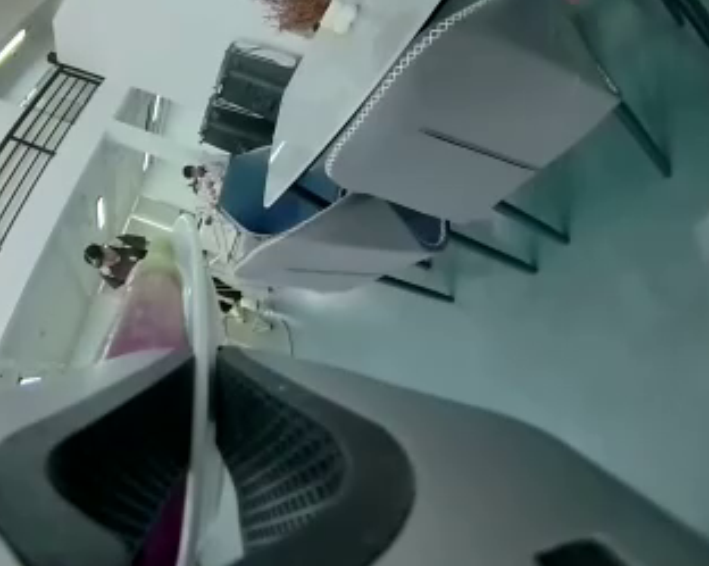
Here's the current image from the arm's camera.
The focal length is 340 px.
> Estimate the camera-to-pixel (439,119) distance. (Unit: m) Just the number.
0.46
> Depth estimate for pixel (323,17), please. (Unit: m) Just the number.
0.76
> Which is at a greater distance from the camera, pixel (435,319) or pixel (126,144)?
pixel (126,144)
